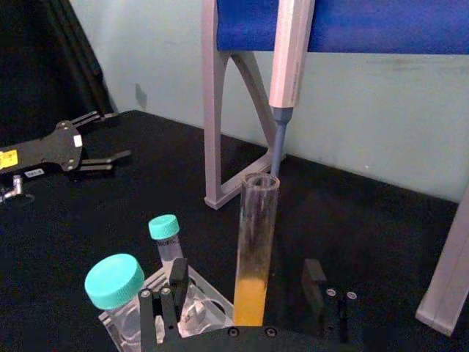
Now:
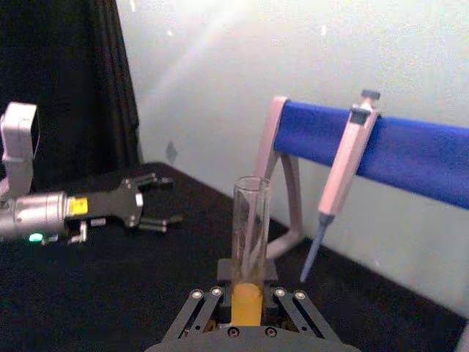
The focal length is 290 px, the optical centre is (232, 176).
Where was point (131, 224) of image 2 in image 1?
[70, 168]
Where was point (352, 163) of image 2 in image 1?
[297, 31]
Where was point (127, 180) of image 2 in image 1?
[63, 123]
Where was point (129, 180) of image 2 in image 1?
[65, 123]
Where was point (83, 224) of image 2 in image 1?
[16, 178]
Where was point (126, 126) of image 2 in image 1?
[89, 78]
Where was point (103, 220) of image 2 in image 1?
[40, 170]
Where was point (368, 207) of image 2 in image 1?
[348, 103]
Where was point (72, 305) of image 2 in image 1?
[39, 265]
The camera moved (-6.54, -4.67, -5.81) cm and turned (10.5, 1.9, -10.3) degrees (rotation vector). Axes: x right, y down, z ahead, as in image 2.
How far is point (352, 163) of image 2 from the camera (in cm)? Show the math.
Match in image 1: (297, 31)
Lens distortion: small
Corrected for the turn = (297, 31) rotated by (-10.5, -1.9, 10.3) degrees = (302, 105)
Parallax in y = 105 - 163 = -58 px
Pixels from centre = 105 - 176 = -71 px
Depth = (focal length · move down - pixels from centre · move ahead) / parallax = (290 · (-4.67) - (-71) · (-5.81)) / (-58) = (-1354.3 - 412.51) / (-58) = -1766.81 / (-58) = 30.5 cm
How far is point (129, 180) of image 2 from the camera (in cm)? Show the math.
Match in image 1: (65, 123)
Lens distortion: small
Corrected for the turn = (65, 123) rotated by (-10.5, -1.9, 10.3) degrees = (64, 146)
Parallax in x = 64 - 129 = -65 px
Pixels from centre = 64 - 232 = -168 px
Depth = (focal length · move right - pixels from centre · move ahead) / parallax = (290 · (-6.54) - (-168) · (-5.81)) / (-65) = (-1896.6 - 976.08) / (-65) = -2872.68 / (-65) = 44.2 cm
